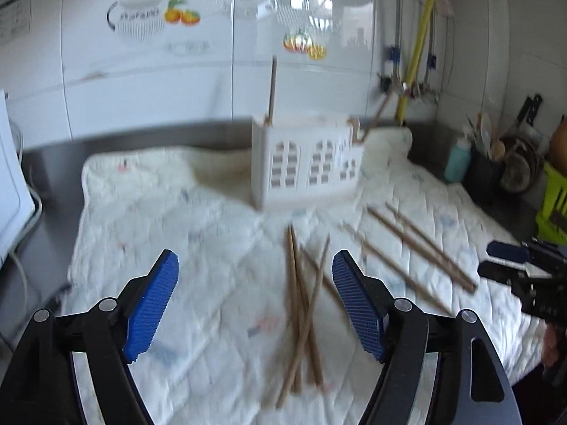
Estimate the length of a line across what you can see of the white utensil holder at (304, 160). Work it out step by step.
Real size ~ 14.7 cm
Edges: (306, 116), (308, 204)
Apparent size = sqrt((308 - 306)**2 + (204 - 116)**2) = 88 px
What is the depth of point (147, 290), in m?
0.078
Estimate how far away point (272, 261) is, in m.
0.310
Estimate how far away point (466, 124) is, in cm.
53.4
